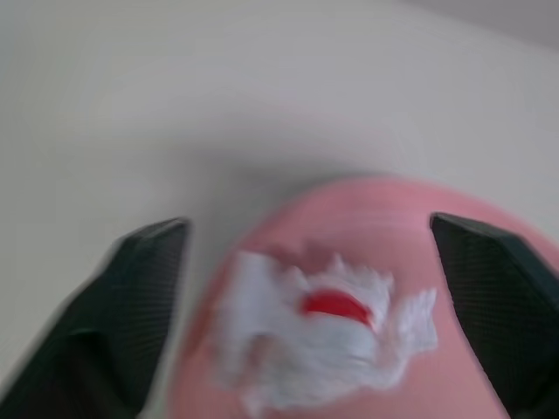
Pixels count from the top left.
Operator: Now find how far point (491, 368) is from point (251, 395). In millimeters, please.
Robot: Approximately 95 mm.
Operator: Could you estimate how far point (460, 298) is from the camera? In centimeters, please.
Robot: It's about 8.3 cm away.
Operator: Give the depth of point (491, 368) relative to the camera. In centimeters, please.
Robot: It's 7.1 cm away.
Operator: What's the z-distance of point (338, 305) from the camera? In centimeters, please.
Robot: I'd say 15.3 cm.
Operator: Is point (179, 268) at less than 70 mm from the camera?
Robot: no
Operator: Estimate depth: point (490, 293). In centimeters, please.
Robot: Maybe 7.2 cm.
